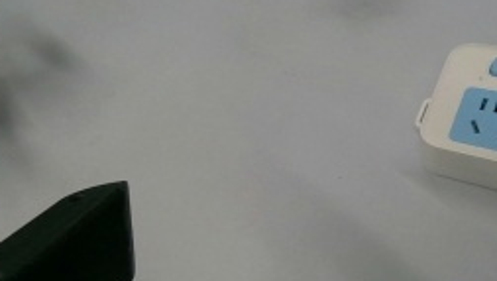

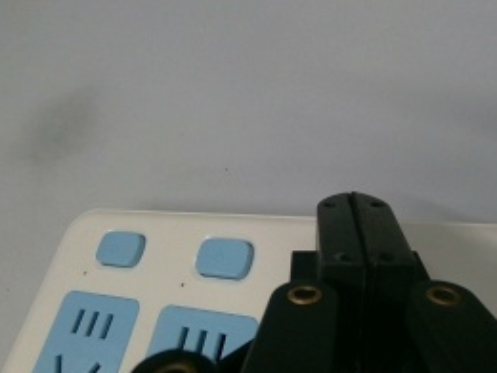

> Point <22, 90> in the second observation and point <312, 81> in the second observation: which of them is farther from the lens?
Point <22, 90> in the second observation
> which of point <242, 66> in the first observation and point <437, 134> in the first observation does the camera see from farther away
Point <242, 66> in the first observation
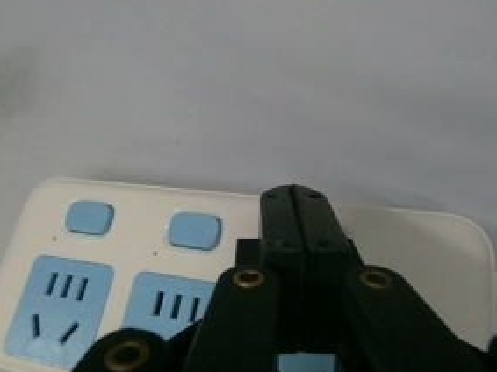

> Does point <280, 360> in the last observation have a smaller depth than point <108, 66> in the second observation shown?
Yes
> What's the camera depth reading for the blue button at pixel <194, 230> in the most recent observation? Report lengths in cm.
12.9 cm
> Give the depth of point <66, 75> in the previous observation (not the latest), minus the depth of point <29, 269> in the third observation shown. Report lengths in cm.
14.4 cm
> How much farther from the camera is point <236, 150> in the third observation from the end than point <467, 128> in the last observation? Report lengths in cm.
12.4 cm
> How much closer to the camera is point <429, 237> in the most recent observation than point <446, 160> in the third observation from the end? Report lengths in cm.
8.4 cm
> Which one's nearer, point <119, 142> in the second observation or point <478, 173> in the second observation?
Point <478, 173> in the second observation
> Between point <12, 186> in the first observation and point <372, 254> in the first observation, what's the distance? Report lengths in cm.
26.9 cm
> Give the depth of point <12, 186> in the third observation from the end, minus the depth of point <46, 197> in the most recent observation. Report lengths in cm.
18.4 cm
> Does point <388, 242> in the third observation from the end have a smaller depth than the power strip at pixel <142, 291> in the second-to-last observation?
No
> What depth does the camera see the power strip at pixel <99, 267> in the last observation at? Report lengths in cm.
13.2 cm
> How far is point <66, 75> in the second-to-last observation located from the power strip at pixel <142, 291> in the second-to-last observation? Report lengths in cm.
19.6 cm
